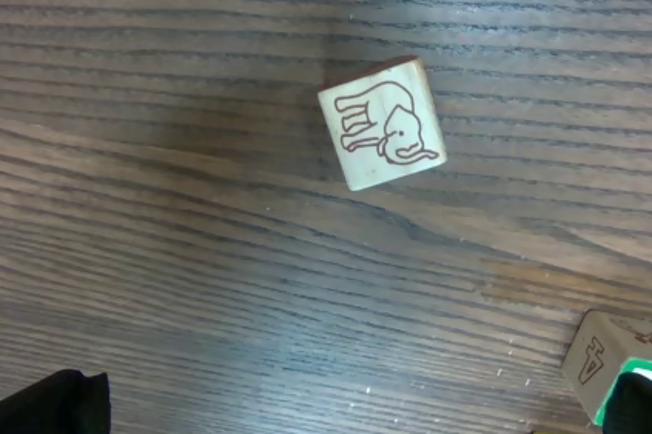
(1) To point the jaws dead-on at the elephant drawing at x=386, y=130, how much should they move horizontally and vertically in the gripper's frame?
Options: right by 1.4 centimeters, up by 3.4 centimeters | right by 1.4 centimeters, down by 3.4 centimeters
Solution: right by 1.4 centimeters, up by 3.4 centimeters
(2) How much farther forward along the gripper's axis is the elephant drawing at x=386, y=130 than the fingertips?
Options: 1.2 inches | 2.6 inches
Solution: 2.6 inches
